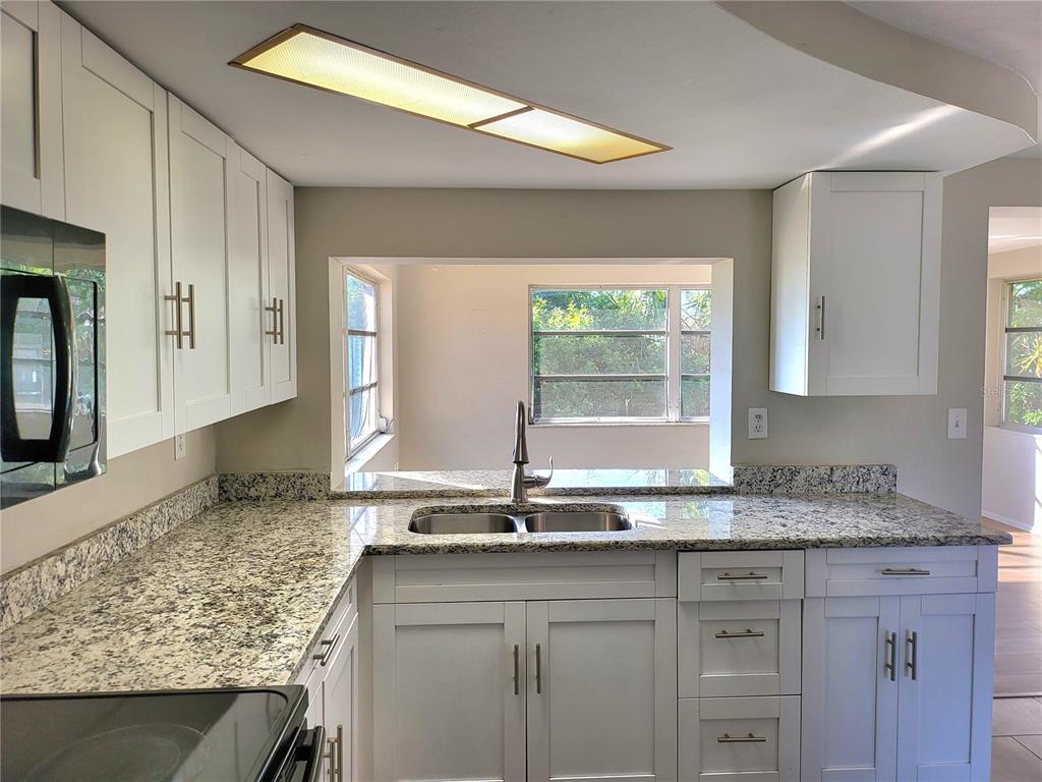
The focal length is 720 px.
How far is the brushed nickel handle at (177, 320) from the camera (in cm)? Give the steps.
Endpoints: (177, 281), (177, 348)
Actual span: about 14.4 cm
Span in pixels = 348 - 281 = 67 px
Distance from the camera = focal length * actual span / span in pixels = 720 * 14.4 / 67 = 154.7 cm
